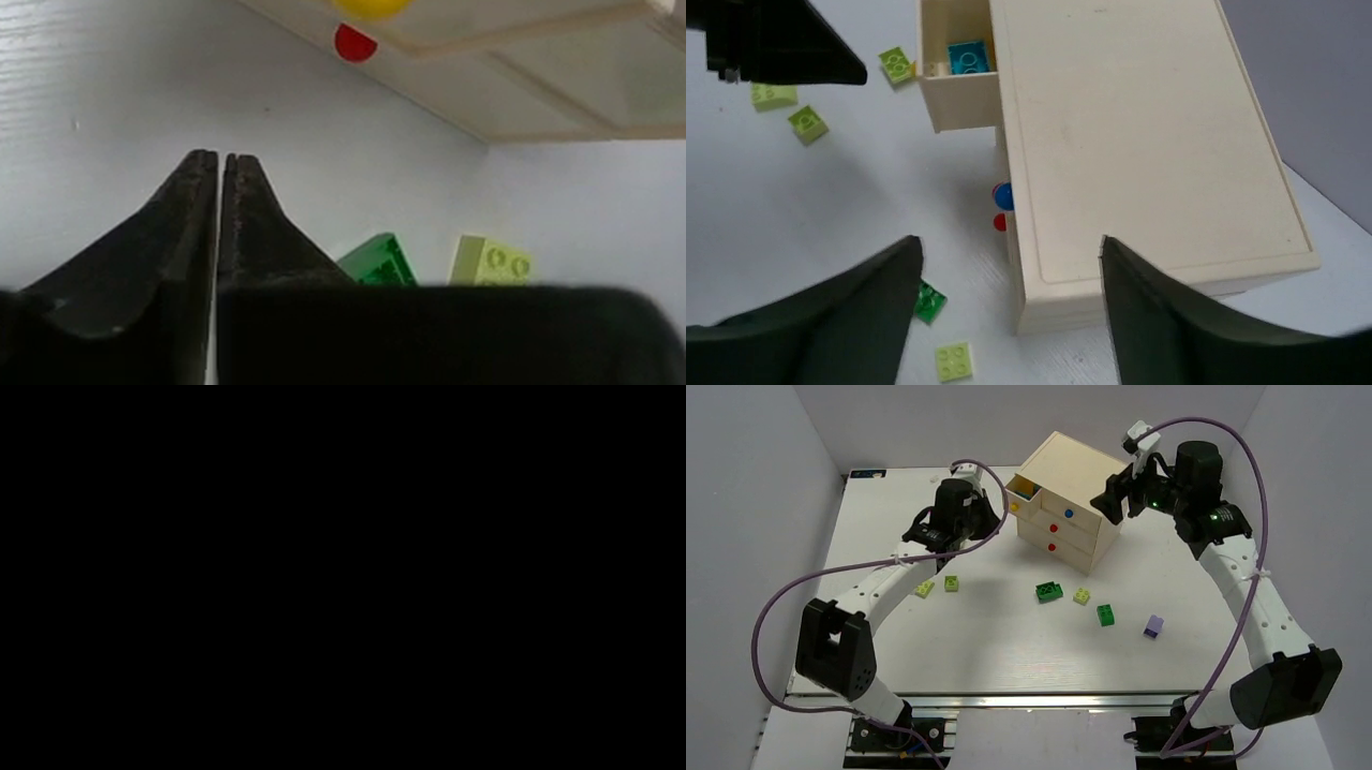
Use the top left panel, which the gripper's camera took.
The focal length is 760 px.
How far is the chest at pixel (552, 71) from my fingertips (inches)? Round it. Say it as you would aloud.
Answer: Eight inches.
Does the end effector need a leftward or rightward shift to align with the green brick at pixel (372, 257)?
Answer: Right.
